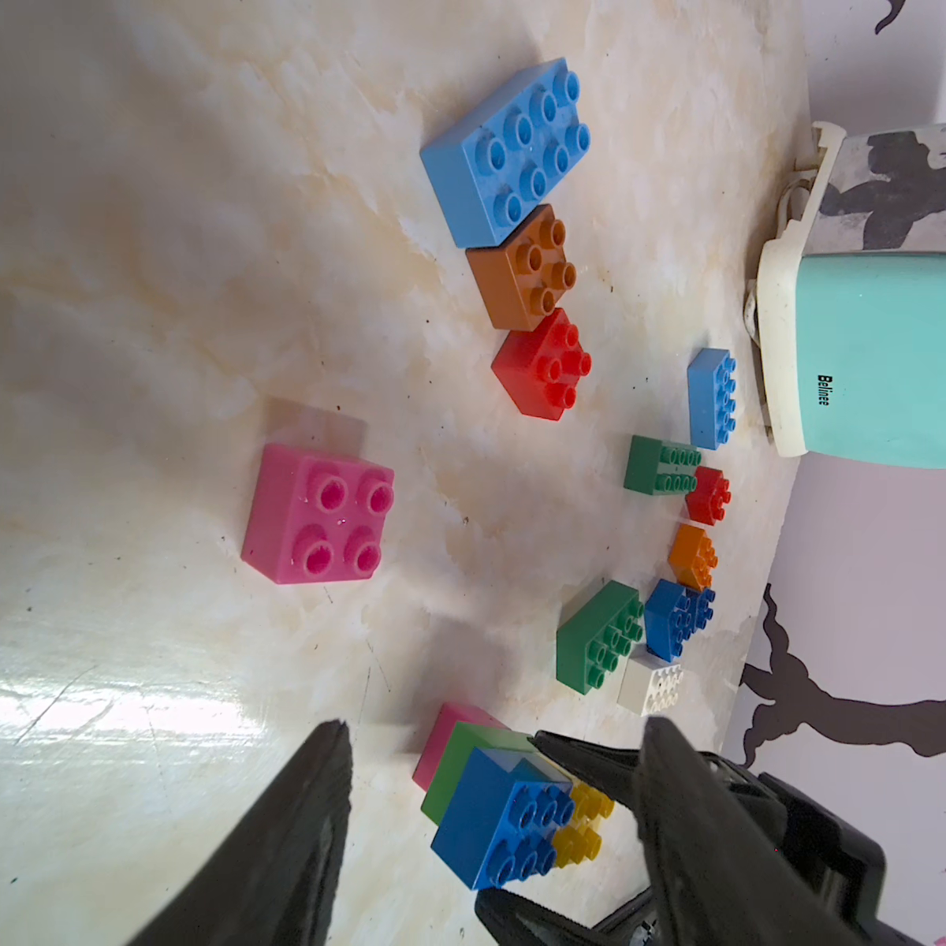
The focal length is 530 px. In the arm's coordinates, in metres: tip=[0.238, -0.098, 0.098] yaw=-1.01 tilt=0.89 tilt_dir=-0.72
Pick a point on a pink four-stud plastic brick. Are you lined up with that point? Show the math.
Pink four-stud plastic brick: pixel (315, 516)
Spot straight below the gripper: (257, 598)
Gap right in the image ≈ 0.009 m
Gap up in the image ≈ 0.025 m
Image right, in the arm's axes = (cos(yaw), sin(yaw)) = (cos(-1.01), sin(-1.01)) = (0.532, -0.847)
Image up, in the arm's axes = (-sin(yaw), cos(yaw)) = (0.847, 0.532)
Move = gap right × image right + gap up × image up = 0.009 × (0.532, -0.847) + 0.025 × (0.847, 0.532) = (0.026, 0.006) m
New position = tip + move = (0.238, -0.098) + (0.026, 0.006) = (0.264, -0.092) m
Distance to move = √(0.026² + 0.006²) = 0.027 m
Lined up (within 0.02 m)? 0.027 ≥ 0.02, so no
